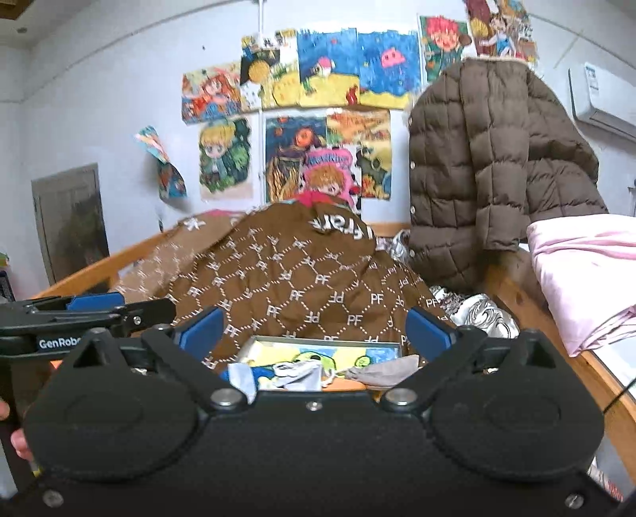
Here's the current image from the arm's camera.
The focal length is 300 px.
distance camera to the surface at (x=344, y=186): 115.3 cm
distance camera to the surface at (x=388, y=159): 111.1 cm
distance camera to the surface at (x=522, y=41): 89.4 cm
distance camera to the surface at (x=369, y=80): 103.8 cm
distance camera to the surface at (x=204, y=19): 102.4 cm
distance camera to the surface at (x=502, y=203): 52.6 cm
